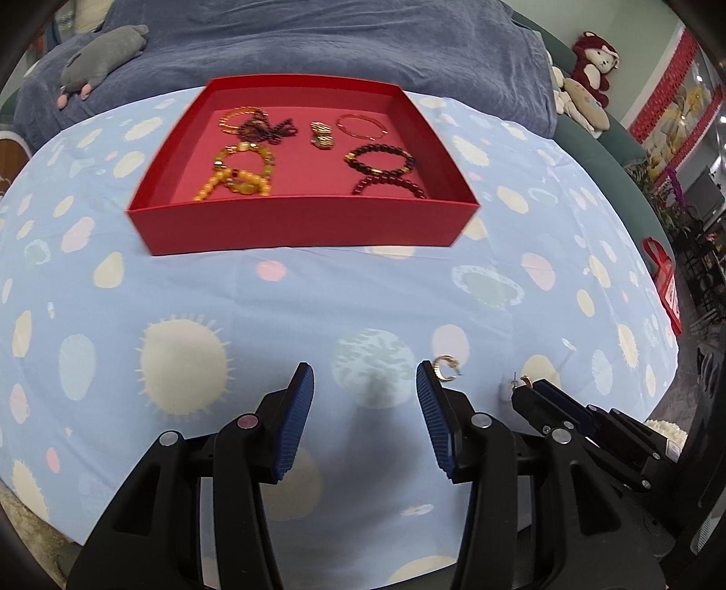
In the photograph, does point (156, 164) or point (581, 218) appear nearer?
point (156, 164)

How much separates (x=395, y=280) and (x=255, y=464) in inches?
5.97

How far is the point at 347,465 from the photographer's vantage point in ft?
0.434

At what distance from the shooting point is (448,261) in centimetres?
21.3

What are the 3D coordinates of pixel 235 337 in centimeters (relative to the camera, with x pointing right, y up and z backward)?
(-7.6, -2.5, -15.3)

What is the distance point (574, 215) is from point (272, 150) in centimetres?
42.2

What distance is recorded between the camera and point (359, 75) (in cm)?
65.1

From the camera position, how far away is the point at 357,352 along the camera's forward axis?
165mm

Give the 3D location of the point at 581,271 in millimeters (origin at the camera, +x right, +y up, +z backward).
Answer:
(264, 29, -262)

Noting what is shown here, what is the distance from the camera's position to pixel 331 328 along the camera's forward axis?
0.168m

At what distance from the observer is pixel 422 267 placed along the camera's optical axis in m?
0.204

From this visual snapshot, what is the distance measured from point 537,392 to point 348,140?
291 mm

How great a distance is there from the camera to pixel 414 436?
147mm

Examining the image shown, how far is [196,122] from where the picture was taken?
0.694 ft

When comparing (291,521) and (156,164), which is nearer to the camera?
(291,521)

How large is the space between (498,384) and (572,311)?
5.30 inches

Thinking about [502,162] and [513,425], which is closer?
[513,425]

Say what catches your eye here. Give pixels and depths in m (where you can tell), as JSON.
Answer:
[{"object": "blue-covered sofa", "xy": [317, 41]}, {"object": "grey plush toy", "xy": [105, 49]}, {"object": "red tray", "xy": [299, 229], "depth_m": 0.173}]
